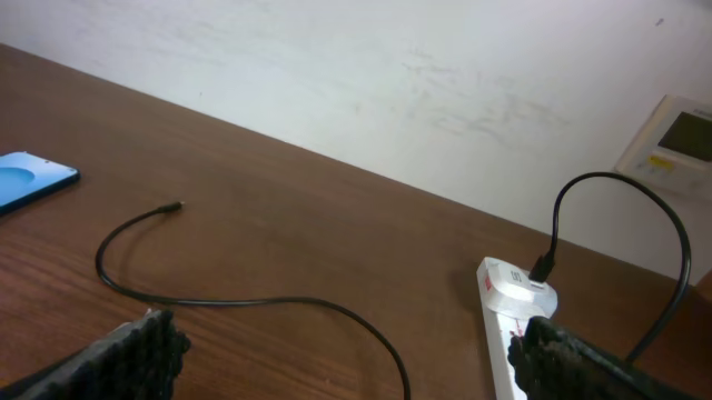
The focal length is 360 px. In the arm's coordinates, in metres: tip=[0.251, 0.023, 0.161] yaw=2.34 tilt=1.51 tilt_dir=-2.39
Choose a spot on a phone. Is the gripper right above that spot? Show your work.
Phone: pixel (33, 177)
Where the gripper would land: below the picture
Error right in the picture ~ -0.296 m
Error up in the picture ~ 0.262 m
Picture right, in the arm's axes = (cos(yaw), sin(yaw)) = (cos(2.34), sin(2.34)) = (-0.696, 0.718)
Picture up, in the arm's axes = (-sin(yaw), cos(yaw)) = (-0.718, -0.696)
Move = error right * picture right + error up * picture up = -0.296 * (-0.696, 0.718) + 0.262 * (-0.718, -0.696) = (0.018, -0.395) m
Goal = tip + move = (0.251, 0.023) + (0.018, -0.395) = (0.269, -0.372) m
Distance to move = sqrt(0.018**2 + (-0.395)**2) = 0.395 m
Lined up (within 0.02 m)? 0.395 >= 0.02, so no
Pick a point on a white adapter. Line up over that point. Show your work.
White adapter: pixel (517, 299)
Where the gripper would land: below the picture
Error right in the picture ~ 0.197 m
Error up in the picture ~ 0.193 m
Picture right, in the arm's axes = (cos(yaw), sin(yaw)) = (cos(2.34), sin(2.34)) = (-0.696, 0.718)
Picture up, in the arm's axes = (-sin(yaw), cos(yaw)) = (-0.718, -0.696)
Move = error right * picture right + error up * picture up = 0.197 * (-0.696, 0.718) + 0.193 * (-0.718, -0.696) = (-0.276, 0.007) m
Goal = tip + move = (0.251, 0.023) + (-0.276, 0.007) = (-0.025, 0.030) m
Distance to move = sqrt((-0.276)**2 + 0.007**2) = 0.276 m
Lined up before moving (within 0.02 m)? 0.276 >= 0.02, so no
